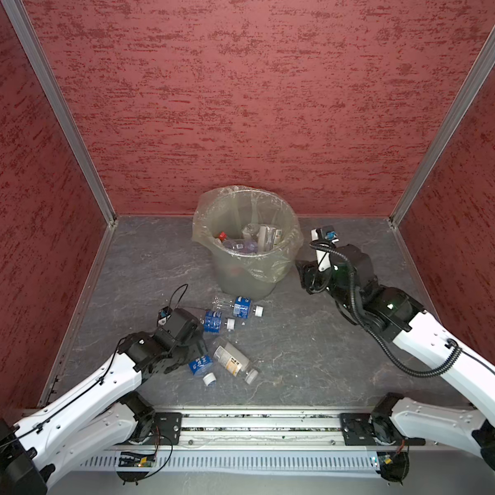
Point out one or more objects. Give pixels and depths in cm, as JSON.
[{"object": "slim clear blue bottle", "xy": [250, 246], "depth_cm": 95.8}, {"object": "green plastic waste bin", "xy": [233, 225], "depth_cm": 100.4}, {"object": "white slotted cable duct", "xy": [121, 461], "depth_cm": 74.4}, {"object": "clear plastic bin liner", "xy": [225, 208], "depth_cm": 93.9}]
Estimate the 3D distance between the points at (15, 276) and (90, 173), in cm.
47.5
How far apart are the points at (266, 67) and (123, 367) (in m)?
0.81
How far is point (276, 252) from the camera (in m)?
0.77
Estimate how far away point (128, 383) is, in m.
0.52
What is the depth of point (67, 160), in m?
0.98
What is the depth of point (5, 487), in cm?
39.2
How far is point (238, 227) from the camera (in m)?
1.00
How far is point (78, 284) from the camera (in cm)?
105.1
